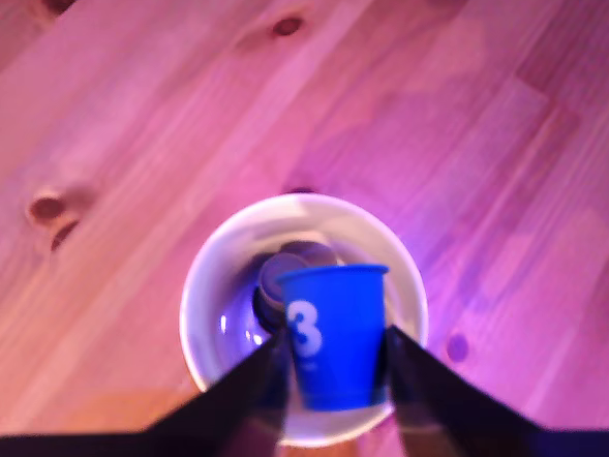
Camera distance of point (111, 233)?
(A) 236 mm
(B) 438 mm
(A)
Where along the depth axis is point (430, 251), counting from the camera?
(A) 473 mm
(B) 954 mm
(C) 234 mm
(C)
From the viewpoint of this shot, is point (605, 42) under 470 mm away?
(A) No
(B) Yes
(B)
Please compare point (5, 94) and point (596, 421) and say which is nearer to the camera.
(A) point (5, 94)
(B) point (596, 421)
(B)
